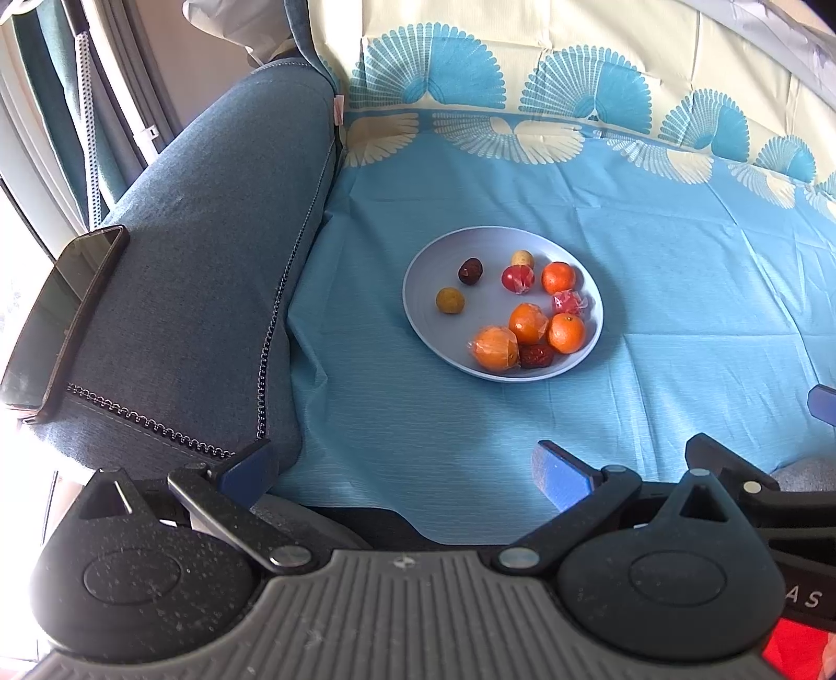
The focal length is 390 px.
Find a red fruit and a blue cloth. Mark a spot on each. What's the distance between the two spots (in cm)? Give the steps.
Red fruit: pixel (518, 277), depth ≈ 37.2 cm
Blue cloth: pixel (715, 282), depth ≈ 38.5 cm
Difference across the image ≈ 29.4 cm
Depth difference = 38.5 − 37.2 = 1.3 cm
Total distance = √(difference across the image² + depth difference²) = √(29.4² + 1.3²) = 29.4 cm
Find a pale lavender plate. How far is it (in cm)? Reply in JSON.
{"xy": [433, 270], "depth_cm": 39.5}
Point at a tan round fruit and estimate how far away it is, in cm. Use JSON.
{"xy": [448, 301], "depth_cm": 36.5}
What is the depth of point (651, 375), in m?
0.324
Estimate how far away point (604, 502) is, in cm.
7.7
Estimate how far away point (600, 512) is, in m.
0.073
